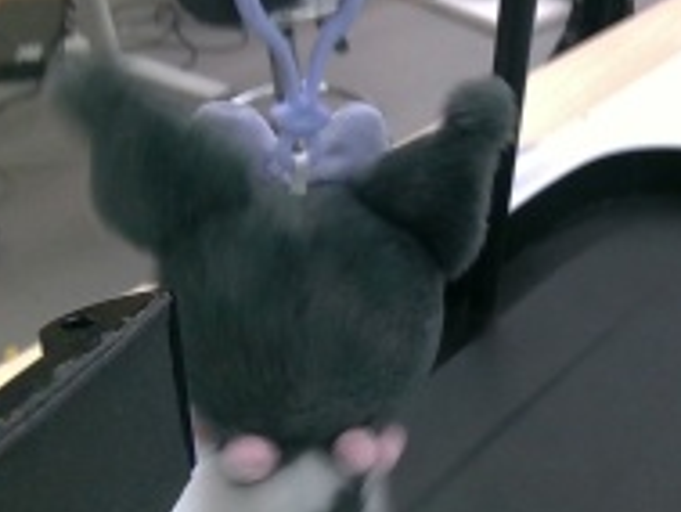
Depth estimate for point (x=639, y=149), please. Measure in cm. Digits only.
37.0
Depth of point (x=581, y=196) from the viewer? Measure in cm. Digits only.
37.1
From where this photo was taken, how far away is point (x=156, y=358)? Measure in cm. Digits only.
9.1
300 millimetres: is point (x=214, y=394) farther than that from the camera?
No
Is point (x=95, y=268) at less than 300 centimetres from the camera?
Yes
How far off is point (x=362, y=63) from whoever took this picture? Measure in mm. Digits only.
1990
